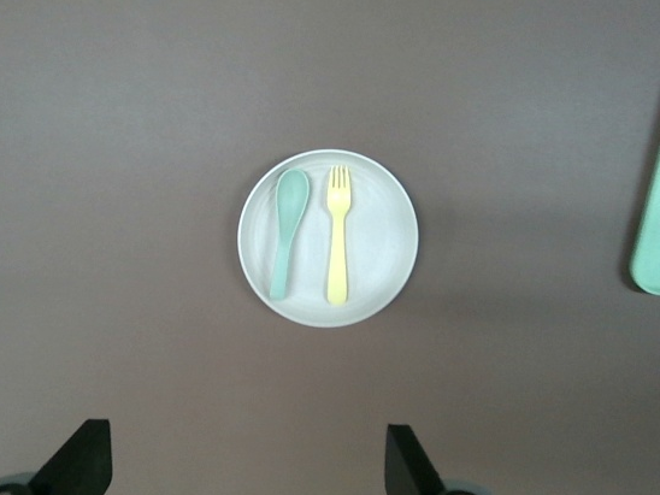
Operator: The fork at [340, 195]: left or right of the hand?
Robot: right
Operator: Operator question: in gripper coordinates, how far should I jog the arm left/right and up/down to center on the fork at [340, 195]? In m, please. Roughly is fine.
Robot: right by 0.08 m, up by 0.12 m
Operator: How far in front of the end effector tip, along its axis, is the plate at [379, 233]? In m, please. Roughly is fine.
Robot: 0.38 m
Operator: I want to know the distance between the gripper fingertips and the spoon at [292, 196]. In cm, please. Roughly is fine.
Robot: 39 cm
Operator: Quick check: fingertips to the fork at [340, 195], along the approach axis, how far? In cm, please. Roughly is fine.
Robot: 36 cm
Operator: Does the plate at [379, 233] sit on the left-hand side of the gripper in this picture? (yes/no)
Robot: no
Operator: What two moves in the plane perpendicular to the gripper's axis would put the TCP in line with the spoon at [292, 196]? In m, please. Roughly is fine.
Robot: right by 0.02 m, up by 0.12 m
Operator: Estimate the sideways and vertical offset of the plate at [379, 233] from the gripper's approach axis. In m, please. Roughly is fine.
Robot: right by 0.13 m, up by 0.08 m
